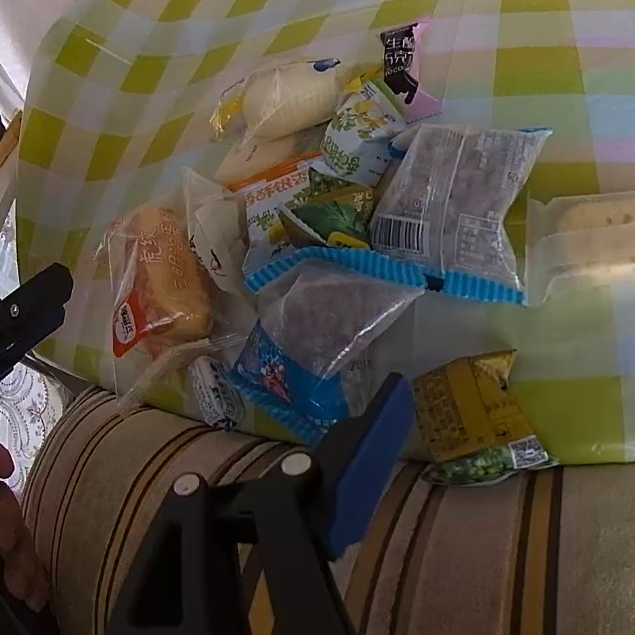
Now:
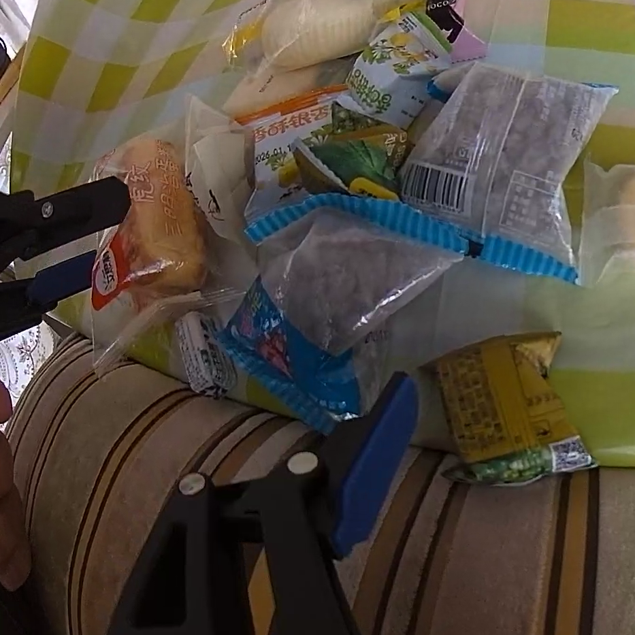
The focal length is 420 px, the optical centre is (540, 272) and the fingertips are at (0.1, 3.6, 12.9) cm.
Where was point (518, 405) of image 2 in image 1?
[478, 411]
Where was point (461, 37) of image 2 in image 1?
[417, 97]
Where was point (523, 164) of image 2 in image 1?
[468, 208]
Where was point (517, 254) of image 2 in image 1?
[473, 285]
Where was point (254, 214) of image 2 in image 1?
[250, 269]
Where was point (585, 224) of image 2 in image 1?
[529, 253]
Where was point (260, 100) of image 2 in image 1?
[247, 168]
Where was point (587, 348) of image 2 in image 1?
[542, 360]
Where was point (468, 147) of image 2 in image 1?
[421, 198]
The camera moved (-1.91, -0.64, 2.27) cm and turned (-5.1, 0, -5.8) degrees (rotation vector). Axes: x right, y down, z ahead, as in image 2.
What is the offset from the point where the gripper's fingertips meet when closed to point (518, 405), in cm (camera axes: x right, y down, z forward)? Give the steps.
Same point in image 1: (478, 411)
Lens distortion: small
With the camera's turn undone = (478, 411) rotated by (5.1, 0, 5.8) degrees = (468, 364)
Disparity in x = 468 - 518 = -50 px
Pixels from centre = 468 - 540 = -72 px
Depth = (focal length * move right - pixels from centre * move ahead) / disparity = (420 * (-1.91) - (-72) * 2.27) / (-50) = (-802.2 - (-163.44)) / (-50) = -638.76 / (-50) = 12.8 cm
Right of the camera = (x - centre x) * depth / focal length = (518 - 540) * 12.8 / 420 = -0.7 cm
Down from the camera = (y - centre y) * depth / focal length = (405 - 272) * 12.8 / 420 = 4.1 cm
From the fingertips = (right, down, depth) - fingertips = (-0.7, 4.1, 12.8) - (0.1, 3.6, 12.9) = (-0.8, 0.5, -0.1) cm
Between the fingers? yes
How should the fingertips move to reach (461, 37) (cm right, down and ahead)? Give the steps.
Same point in image 1: (417, 97)
Lens distortion: large, but it has little effect on this depth
With the camera's turn undone = (417, 97) rotated by (5.1, 0, 5.8) degrees = (433, 39)
Disparity in x = 433 - 461 = -28 px
Pixels from centre = 433 - 540 = -107 px
Depth = (focal length * move right - pixels from centre * move ahead) / disparity = (420 * (-1.91) - (-107) * 2.27) / (-28) = (-802.2 - (-242.89)) / (-28) = -559.31 / (-28) = 20.0 cm
Right of the camera: about -4.3 cm
Down from the camera: about -12.8 cm
From the fingertips = (right, down, depth) - fingertips = (-4.3, -12.8, 20.0) - (0.1, 3.6, 12.9) = (-4.4, -16.4, 7.1) cm
Between the fingers? no
